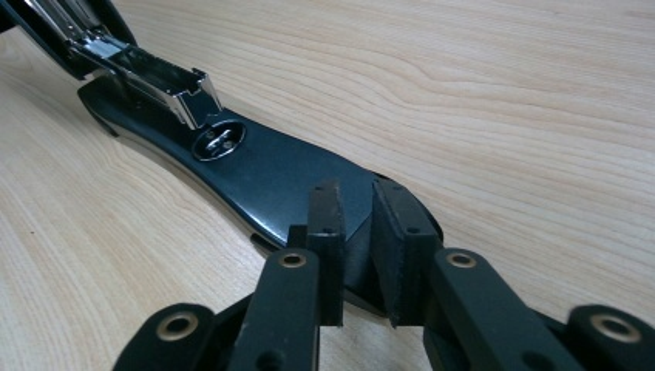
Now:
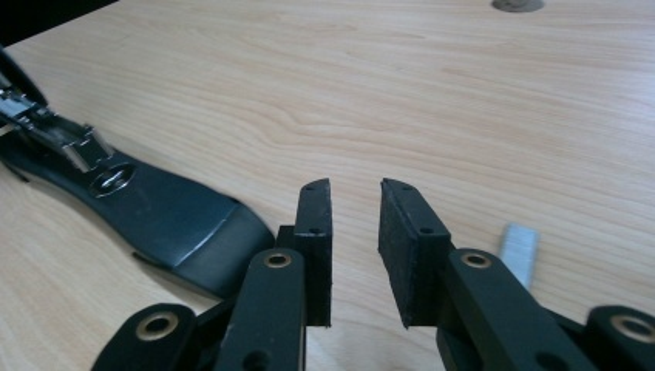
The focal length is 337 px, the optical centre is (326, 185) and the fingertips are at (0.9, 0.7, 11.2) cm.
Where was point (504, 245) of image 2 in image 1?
out of view
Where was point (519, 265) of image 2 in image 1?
out of view
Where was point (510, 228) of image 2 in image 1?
out of view
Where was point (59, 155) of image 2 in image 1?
[159, 107]
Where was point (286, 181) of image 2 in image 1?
[431, 151]
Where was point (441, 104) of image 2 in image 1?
[634, 57]
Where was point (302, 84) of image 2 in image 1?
[426, 32]
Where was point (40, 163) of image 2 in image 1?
[132, 115]
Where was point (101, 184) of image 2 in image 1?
[205, 145]
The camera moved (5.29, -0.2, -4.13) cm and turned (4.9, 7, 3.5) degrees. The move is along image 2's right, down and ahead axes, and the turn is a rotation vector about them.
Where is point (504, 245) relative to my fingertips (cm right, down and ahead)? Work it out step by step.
Match in image 1: out of view, so can't triangulate
Depth: about 14.7 cm
Right of the camera = (x - centre x) * depth / focal length = (504 - 326) * 14.7 / 337 = 7.8 cm
Down from the camera = (y - centre y) * depth / focal length = (245 - 185) * 14.7 / 337 = 2.6 cm
Offset = (right, down, depth) - fingertips = (7.8, 2.6, 14.7) - (0.9, 0.7, 11.2) = (6.9, 1.9, 3.5) cm
Between the fingers? no
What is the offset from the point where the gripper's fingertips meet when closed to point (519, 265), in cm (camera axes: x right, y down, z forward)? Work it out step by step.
Match in image 1: out of view, so can't triangulate
Depth: about 13.9 cm
Right of the camera = (x - centre x) * depth / focal length = (519 - 326) * 13.9 / 337 = 8.0 cm
Down from the camera = (y - centre y) * depth / focal length = (265 - 185) * 13.9 / 337 = 3.3 cm
Offset = (right, down, depth) - fingertips = (8.0, 3.3, 13.9) - (0.9, 0.7, 11.2) = (7.1, 2.6, 2.7) cm
Between the fingers? no
